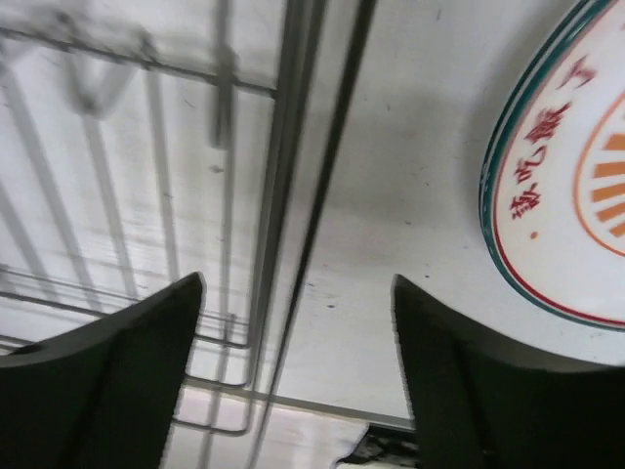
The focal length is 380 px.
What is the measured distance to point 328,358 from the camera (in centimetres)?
31.6

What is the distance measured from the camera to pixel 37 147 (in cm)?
20.2

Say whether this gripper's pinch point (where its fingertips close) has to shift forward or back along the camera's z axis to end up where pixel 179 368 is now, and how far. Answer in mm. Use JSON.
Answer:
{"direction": "back", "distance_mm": 26}

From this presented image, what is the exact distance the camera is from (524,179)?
15.6 cm

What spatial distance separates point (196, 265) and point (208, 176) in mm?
76

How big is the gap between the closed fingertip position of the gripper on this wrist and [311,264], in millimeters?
89

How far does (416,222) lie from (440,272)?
43mm

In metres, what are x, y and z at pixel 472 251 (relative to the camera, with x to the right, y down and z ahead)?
(0.089, 0.006, 0.214)

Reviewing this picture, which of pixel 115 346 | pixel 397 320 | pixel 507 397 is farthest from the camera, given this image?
pixel 397 320

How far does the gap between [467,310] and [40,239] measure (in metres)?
0.289

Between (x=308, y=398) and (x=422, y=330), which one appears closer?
(x=422, y=330)

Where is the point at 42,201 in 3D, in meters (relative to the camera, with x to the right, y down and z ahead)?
(-0.165, -0.023, 0.230)

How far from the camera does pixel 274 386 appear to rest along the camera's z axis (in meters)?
0.366

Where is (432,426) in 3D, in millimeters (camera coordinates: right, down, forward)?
(31, 49, 99)

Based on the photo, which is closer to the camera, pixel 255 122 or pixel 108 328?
pixel 108 328

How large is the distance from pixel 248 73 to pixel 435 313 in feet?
0.401

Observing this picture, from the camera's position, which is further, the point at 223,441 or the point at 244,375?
the point at 223,441

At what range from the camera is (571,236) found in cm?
17.9

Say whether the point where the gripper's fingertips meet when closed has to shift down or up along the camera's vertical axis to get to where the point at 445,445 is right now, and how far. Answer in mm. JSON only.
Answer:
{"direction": "down", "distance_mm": 32}

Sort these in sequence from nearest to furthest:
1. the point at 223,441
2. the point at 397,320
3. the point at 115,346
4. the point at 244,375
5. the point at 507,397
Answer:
the point at 507,397 < the point at 115,346 < the point at 397,320 < the point at 244,375 < the point at 223,441

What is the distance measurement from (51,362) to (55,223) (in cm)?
21.7

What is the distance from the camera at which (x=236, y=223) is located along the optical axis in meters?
0.222

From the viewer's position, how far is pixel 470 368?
7.6 cm

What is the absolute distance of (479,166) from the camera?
0.177 metres

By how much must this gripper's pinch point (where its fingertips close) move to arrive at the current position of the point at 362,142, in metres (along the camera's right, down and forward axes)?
(0.029, -0.062, 0.027)

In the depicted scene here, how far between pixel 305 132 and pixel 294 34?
42 millimetres

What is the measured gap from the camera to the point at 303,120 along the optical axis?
172 millimetres
